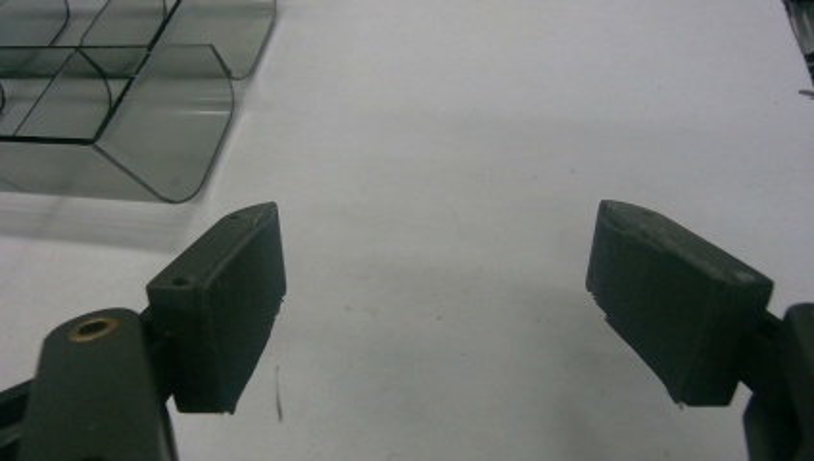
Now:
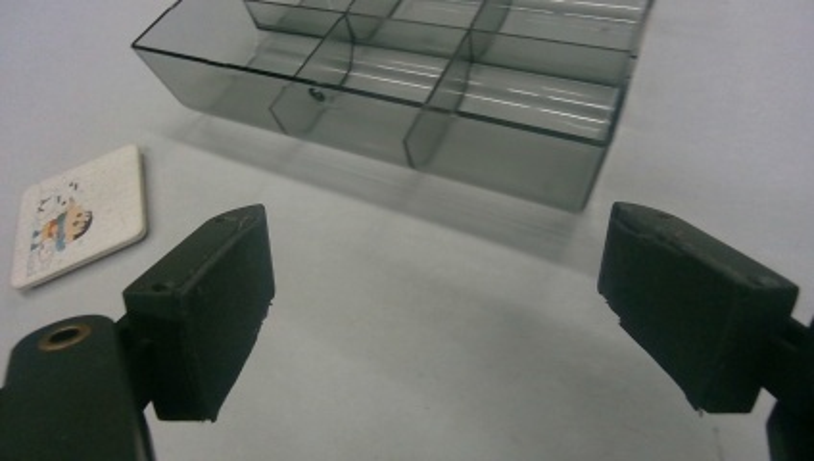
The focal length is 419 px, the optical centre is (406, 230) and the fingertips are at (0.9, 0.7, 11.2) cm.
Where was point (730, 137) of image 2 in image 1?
[333, 104]
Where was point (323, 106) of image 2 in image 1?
out of view
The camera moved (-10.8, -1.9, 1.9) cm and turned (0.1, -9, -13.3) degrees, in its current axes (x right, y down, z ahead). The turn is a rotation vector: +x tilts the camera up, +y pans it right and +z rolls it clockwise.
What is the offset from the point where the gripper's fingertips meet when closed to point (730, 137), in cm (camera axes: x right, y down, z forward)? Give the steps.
Same point in image 1: (333, 104)
Lens distortion: small
With the camera's turn undone = (333, 104) rotated by (-0.1, 9, 13.3) degrees = (429, 100)
Disparity in x = 429 − 730 = -301 px
Pixels from centre = 429 − 406 = 23 px
Depth = (focal length × move right − pixels from centre × move ahead) ÷ disparity = (419 × (-10.8) − 23 × 1.9) ÷ (-301) = (-4525.2 − 43.7) ÷ (-301) = -4568.9 ÷ (-301) = 15.2 cm
Right of the camera = (x − centre x) × depth ÷ focal length = (730 − 406) × 15.2 ÷ 419 = 11.8 cm
Down from the camera = (y − centre y) × depth ÷ focal length = (137 − 230) × 15.2 ÷ 419 = -3.4 cm
From the fingertips = (right, down, depth) − fingertips = (11.8, -3.4, 15.2) − (0.9, 0.7, 11.2) = (10.9, -4.1, 4.0) cm
Between the fingers? no
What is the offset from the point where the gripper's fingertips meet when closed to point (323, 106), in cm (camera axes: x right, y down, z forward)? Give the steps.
Same point in image 1: out of view, so can't triangulate
Depth by eye ≈ 14.1 cm
Right of the camera = (x − centre x) × depth ÷ focal length = (323 − 406) × 14.1 ÷ 419 = -2.8 cm
Down from the camera = (y − centre y) × depth ÷ focal length = (106 − 230) × 14.1 ÷ 419 = -4.2 cm
From the fingertips = (right, down, depth) − fingertips = (-2.8, -4.2, 14.1) − (0.9, 0.7, 11.2) = (-3.7, -4.9, 2.9) cm
Between the fingers? no
